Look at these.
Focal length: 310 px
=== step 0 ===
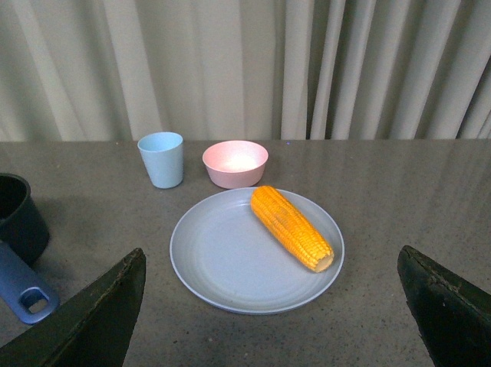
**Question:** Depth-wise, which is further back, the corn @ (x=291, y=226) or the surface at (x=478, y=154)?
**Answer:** the surface at (x=478, y=154)

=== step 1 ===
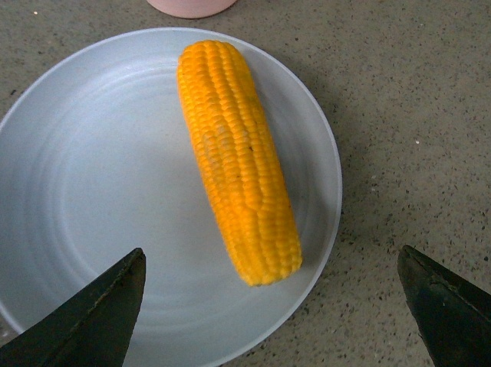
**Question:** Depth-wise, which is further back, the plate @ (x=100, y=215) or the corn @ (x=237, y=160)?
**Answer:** the plate

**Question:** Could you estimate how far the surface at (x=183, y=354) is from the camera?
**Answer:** 6.6 inches

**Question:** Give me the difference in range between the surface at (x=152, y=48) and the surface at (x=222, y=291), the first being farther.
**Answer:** 1.4 inches

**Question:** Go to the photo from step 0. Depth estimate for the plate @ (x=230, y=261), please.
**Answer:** 15.9 inches

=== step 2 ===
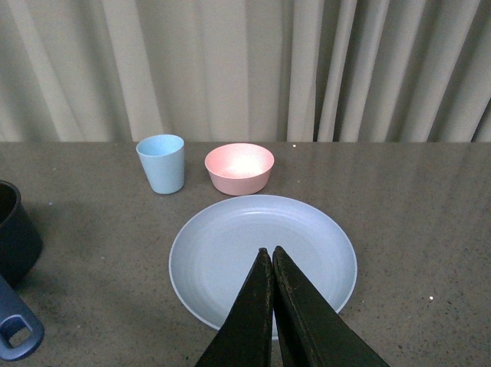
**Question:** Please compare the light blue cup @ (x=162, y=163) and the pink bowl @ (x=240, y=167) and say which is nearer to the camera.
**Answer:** the light blue cup

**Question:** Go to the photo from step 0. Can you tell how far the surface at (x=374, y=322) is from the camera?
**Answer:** 13.1 inches

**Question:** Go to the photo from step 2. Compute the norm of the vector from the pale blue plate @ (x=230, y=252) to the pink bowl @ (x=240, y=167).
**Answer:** 8.6 inches

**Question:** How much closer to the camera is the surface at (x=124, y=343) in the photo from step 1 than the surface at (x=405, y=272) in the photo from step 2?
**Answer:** 11.8 inches

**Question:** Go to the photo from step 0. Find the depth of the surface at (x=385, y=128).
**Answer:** 29.2 inches

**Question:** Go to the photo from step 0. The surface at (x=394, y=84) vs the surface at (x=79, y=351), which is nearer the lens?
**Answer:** the surface at (x=79, y=351)

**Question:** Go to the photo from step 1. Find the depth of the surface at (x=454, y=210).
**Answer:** 8.5 inches

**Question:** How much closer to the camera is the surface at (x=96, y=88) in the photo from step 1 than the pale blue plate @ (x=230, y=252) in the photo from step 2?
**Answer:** 7.2 inches

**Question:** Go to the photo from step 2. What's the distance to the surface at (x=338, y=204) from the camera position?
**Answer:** 19.8 inches

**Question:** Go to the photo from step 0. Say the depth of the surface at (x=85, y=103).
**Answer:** 27.2 inches

